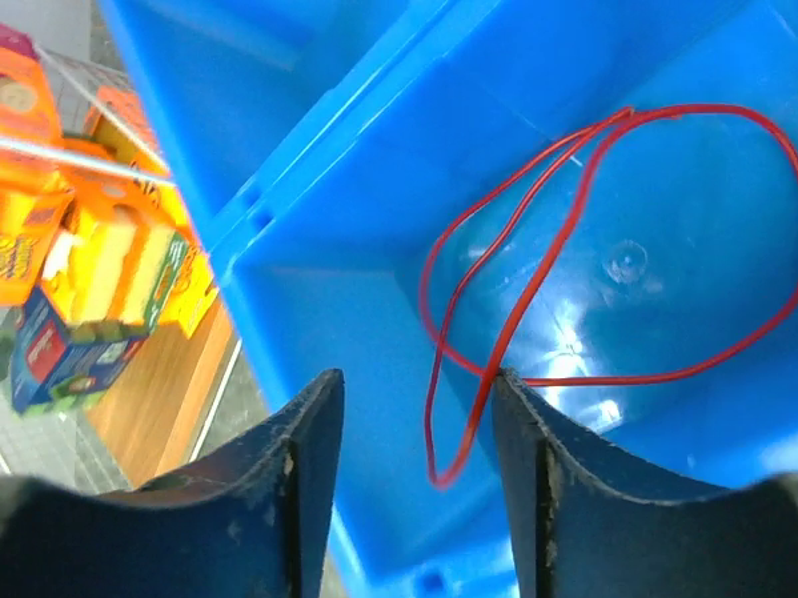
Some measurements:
**Left or right: which way must the jaws travel to line up with the blue bin at 329,129?
1: right
2: left**
2: left

**What is the remaining forward travel for the fingers to reach the blue bin at 329,129?
1: 14.2 centimetres
2: 4.7 centimetres
3: 8.2 centimetres**
3: 8.2 centimetres

